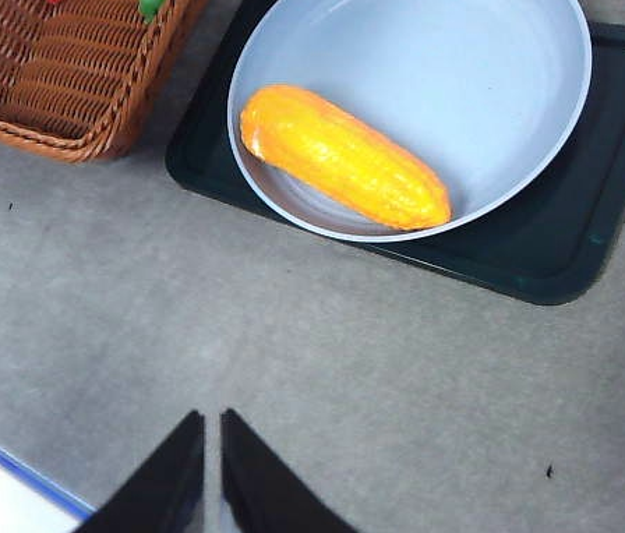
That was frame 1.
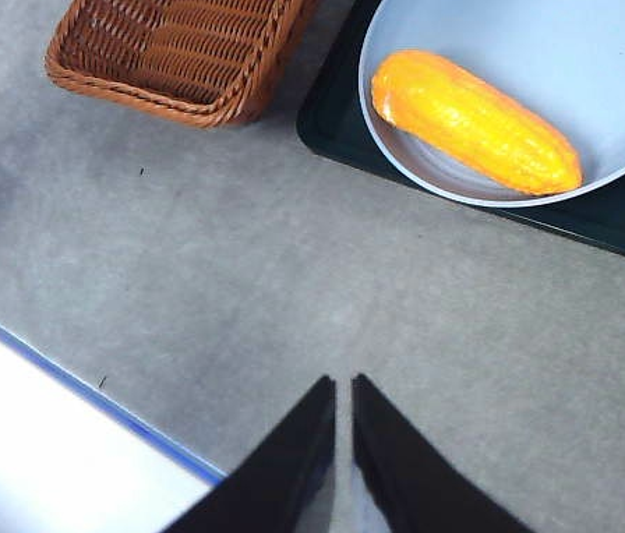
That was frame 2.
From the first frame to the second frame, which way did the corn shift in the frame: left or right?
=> right
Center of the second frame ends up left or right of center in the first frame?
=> left
